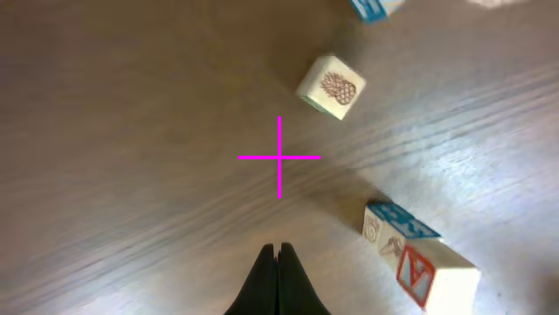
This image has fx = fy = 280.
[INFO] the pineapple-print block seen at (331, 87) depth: 183 millimetres
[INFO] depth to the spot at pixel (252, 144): 214 millimetres
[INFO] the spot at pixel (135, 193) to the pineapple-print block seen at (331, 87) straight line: 158 millimetres
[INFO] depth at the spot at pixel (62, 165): 192 millimetres
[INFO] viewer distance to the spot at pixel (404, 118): 233 millimetres
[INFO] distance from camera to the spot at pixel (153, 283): 226 millimetres
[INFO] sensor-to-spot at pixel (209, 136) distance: 206 millimetres
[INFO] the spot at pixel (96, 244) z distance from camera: 210 millimetres
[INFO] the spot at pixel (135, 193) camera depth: 206 millimetres
